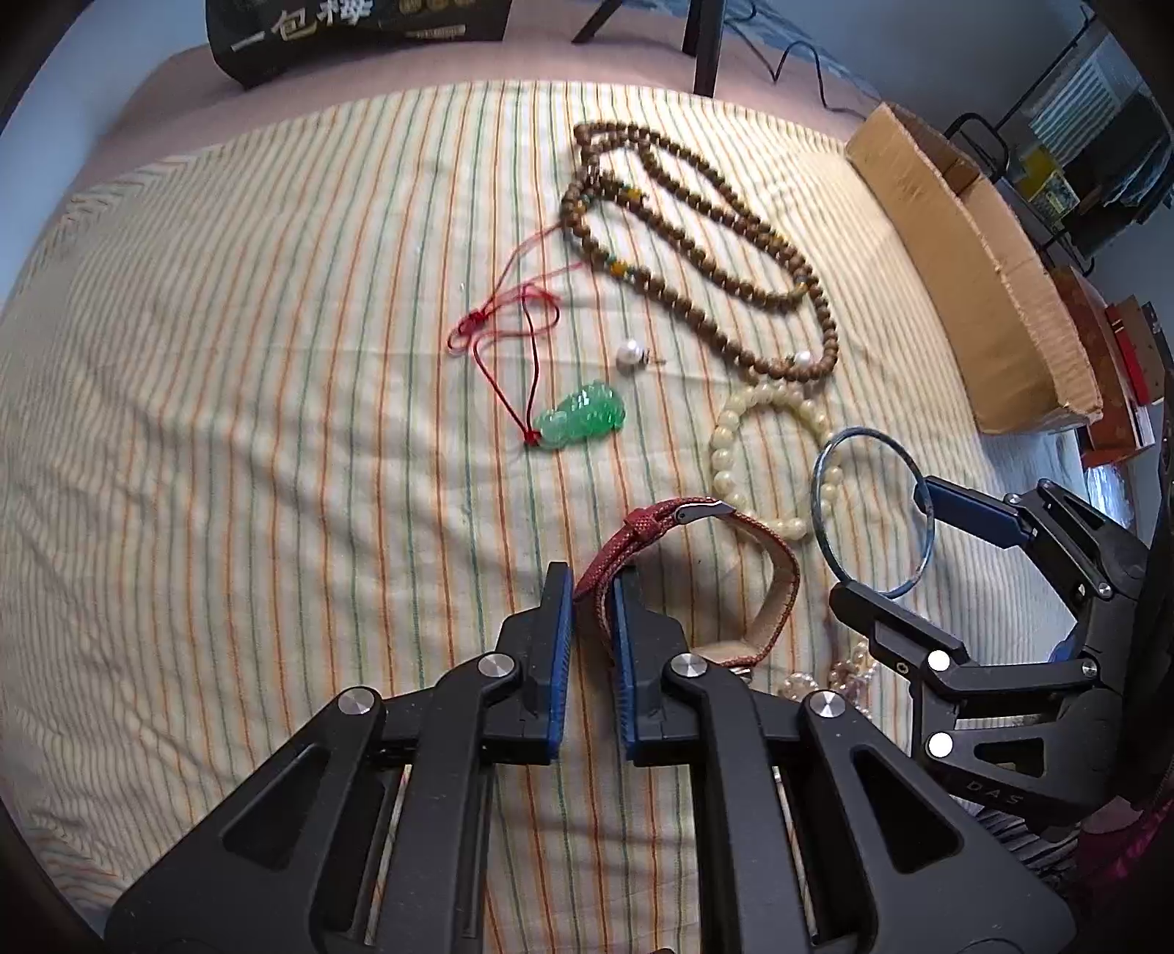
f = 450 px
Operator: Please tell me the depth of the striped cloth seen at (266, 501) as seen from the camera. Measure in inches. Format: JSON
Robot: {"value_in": 4.6}
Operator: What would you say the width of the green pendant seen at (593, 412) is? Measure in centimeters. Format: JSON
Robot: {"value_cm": 1.6}
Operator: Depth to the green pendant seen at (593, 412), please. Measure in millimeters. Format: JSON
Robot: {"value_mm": 146}
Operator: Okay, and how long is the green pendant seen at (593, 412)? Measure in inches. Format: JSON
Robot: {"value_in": 1.2}
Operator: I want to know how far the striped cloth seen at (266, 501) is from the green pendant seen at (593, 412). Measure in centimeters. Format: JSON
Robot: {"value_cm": 11.2}
